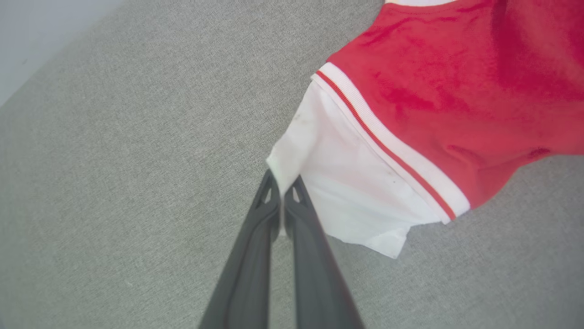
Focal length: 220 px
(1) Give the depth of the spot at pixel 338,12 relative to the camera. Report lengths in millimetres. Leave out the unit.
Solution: 188
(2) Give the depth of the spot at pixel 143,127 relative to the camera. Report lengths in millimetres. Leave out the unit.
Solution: 196
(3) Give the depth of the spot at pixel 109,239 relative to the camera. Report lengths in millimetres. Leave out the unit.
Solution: 184
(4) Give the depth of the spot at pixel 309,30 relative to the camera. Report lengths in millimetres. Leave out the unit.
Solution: 189
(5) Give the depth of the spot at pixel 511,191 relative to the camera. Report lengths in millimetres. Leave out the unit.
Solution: 157
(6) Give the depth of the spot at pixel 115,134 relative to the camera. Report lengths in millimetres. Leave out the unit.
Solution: 199
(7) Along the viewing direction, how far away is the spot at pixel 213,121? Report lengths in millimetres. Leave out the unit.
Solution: 187
